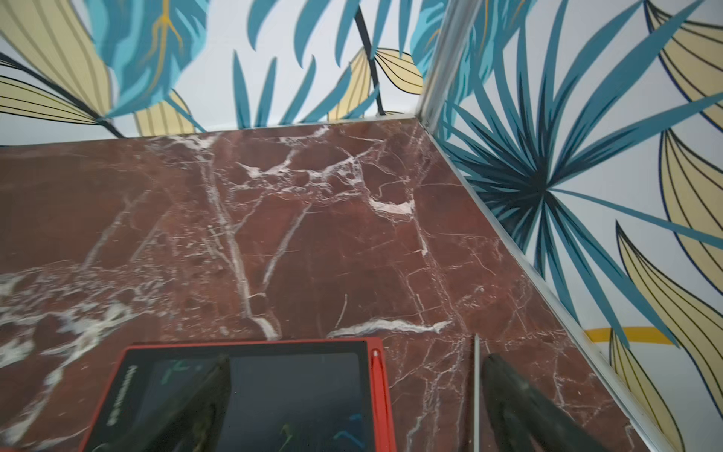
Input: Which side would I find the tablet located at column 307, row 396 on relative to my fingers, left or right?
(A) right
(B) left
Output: (B) left
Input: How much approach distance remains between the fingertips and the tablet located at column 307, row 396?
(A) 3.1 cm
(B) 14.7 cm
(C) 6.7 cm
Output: (C) 6.7 cm
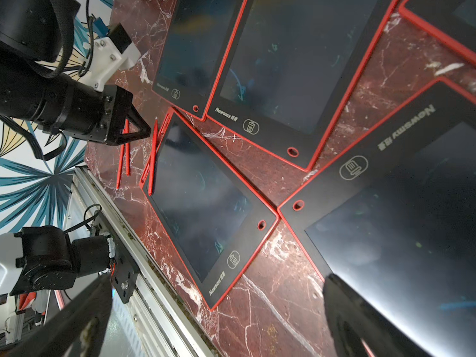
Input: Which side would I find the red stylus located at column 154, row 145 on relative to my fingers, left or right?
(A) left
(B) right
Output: (A) left
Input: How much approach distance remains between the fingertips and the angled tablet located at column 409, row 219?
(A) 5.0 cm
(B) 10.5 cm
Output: (A) 5.0 cm
